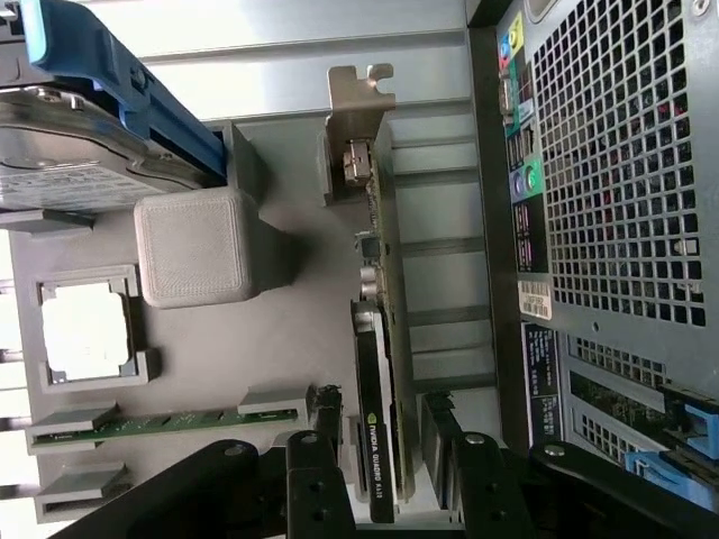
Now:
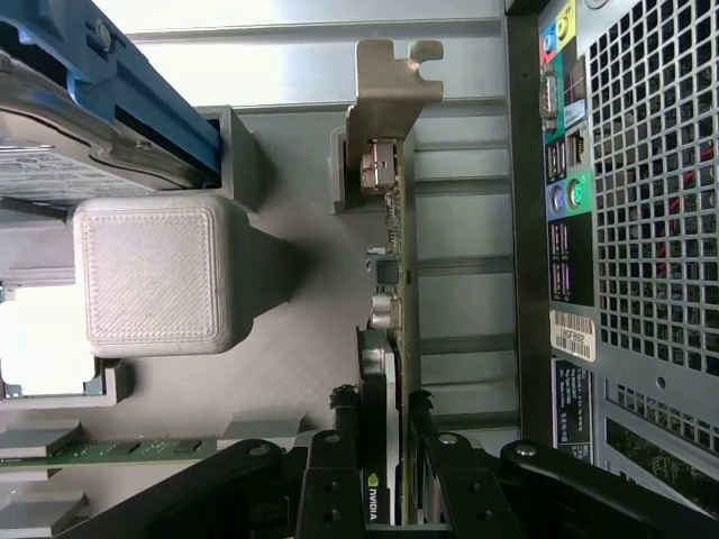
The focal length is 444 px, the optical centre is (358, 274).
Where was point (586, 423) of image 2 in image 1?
[554, 378]
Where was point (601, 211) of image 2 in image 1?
[549, 191]
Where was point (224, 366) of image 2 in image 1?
[237, 346]
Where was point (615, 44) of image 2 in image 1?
[550, 52]
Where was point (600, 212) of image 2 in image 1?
[548, 192]
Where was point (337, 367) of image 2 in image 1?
[335, 340]
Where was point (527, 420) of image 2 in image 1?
[503, 379]
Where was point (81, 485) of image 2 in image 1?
[122, 456]
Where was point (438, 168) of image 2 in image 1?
[415, 163]
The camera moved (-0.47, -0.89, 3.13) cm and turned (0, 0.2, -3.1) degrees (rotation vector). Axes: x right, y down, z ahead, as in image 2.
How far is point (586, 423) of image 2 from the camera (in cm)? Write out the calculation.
Same point in image 1: (554, 378)
Lens distortion: small
Without the rotation = (554, 378) rotated by (0, -0.2, 3.1) degrees = (546, 388)
Parallax in x = 546 - 586 = -40 px
Pixels from centre = 546 - 358 = 188 px
Depth = (focal length * move right - pixels from centre * move ahead) / parallax = (444 * (-0.47) - 188 * 3.13) / (-40) = (-208.68 - 588.44) / (-40) = -797.12 / (-40) = 19.9 cm
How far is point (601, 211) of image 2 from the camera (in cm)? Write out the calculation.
Same point in image 1: (549, 191)
Lens distortion: small
Without the rotation = (549, 191) rotated by (0, -0.2, 3.1) degrees = (551, 202)
Parallax in x = 551 - 601 = -50 px
Pixels from centre = 551 - 358 = 193 px
Depth = (focal length * move right - pixels from centre * move ahead) / parallax = (444 * (-0.47) - 193 * 3.13) / (-50) = (-208.68 - 604.09) / (-50) = -812.77 / (-50) = 16.3 cm
